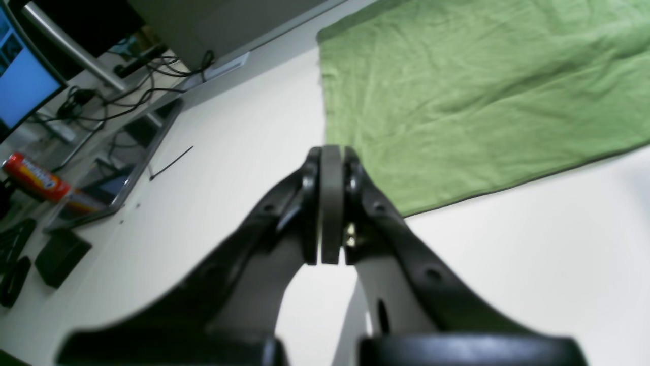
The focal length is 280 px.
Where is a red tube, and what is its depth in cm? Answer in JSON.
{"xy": [35, 177], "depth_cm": 64.1}
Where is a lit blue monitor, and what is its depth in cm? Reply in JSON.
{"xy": [20, 86], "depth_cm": 71.0}
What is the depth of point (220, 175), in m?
0.417
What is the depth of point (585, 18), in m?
0.265
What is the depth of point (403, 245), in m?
0.070
